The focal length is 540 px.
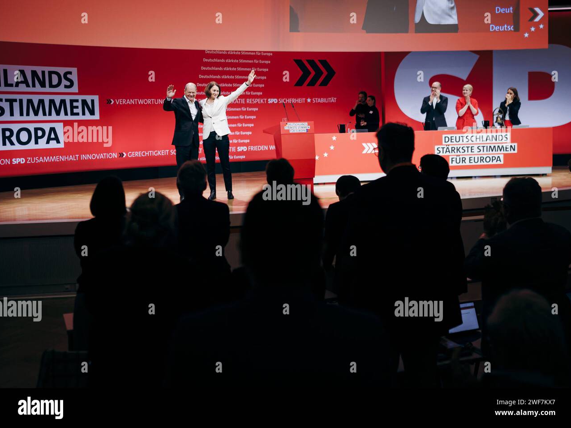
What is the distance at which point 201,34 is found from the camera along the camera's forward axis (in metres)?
6.81

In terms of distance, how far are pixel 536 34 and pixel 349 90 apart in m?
4.13

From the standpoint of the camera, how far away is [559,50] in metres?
10.6

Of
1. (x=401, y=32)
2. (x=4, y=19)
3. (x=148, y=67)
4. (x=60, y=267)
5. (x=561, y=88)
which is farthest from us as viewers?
(x=561, y=88)

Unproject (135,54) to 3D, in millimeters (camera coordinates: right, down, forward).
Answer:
(-2514, -2684, 9036)

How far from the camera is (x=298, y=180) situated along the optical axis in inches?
258

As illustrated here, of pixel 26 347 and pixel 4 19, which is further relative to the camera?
pixel 4 19

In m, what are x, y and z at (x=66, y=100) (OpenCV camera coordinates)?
(-3.37, -1.75, 8.26)

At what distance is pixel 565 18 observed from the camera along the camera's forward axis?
34.7ft

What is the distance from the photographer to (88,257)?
228 cm

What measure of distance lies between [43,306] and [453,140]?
20.5ft

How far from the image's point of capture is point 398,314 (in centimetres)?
194

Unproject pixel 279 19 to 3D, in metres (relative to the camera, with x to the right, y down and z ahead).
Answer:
(-0.07, -2.49, 6.85)

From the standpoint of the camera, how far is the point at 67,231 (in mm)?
5032

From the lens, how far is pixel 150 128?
371 inches

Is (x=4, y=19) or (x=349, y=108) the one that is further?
(x=349, y=108)

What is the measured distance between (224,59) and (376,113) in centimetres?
305

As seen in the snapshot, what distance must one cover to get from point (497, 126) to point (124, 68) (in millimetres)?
6107

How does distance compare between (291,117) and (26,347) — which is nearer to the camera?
(26,347)

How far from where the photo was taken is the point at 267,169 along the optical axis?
3.38 metres

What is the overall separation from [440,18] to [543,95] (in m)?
4.69

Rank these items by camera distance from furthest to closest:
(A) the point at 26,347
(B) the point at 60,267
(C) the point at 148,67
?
(C) the point at 148,67 > (B) the point at 60,267 > (A) the point at 26,347

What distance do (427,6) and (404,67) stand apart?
3481mm
